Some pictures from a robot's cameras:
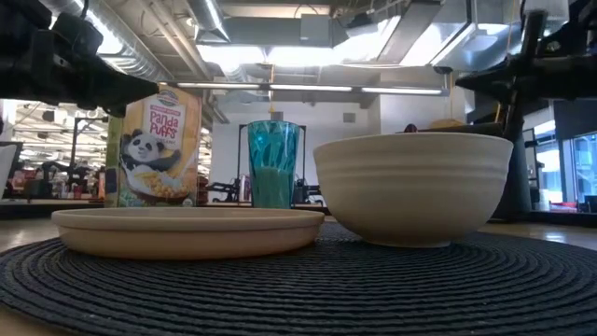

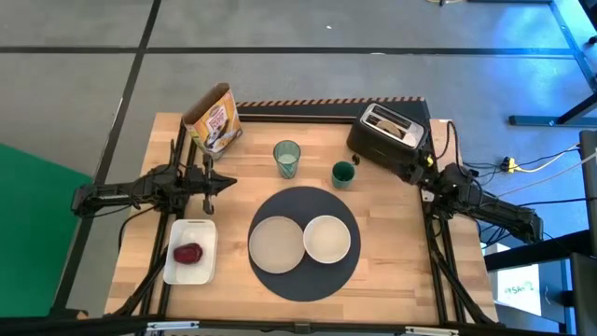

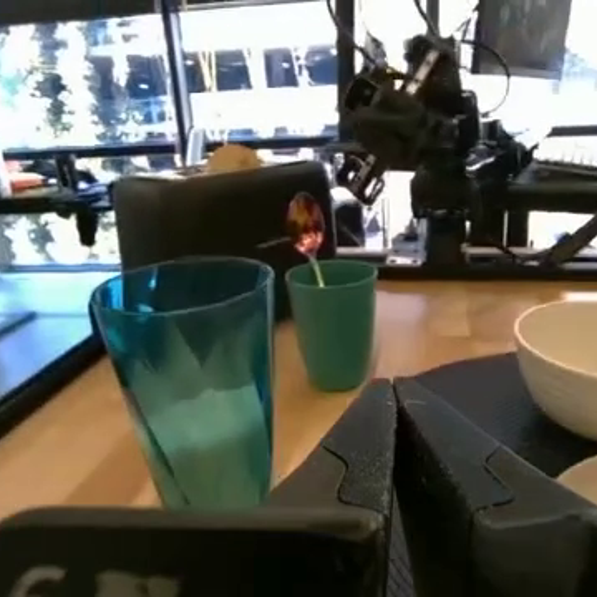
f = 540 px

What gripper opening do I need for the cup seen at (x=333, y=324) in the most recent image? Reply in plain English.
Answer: roughly 6.7 cm
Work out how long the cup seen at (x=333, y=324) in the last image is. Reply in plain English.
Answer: It's about 12.1 cm long.
